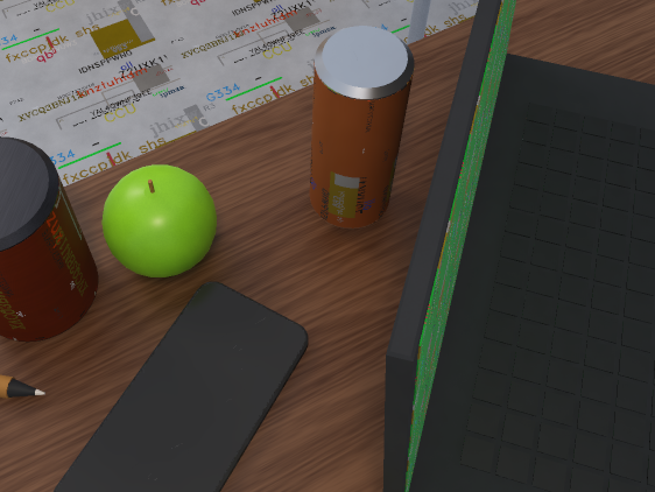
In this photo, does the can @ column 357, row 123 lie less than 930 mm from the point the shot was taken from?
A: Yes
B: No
A
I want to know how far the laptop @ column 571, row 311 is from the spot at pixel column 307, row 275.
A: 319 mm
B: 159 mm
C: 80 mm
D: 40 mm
B
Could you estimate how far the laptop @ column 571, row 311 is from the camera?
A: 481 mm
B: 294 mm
A
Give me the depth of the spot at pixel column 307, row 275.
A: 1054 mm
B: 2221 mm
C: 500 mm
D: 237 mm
C
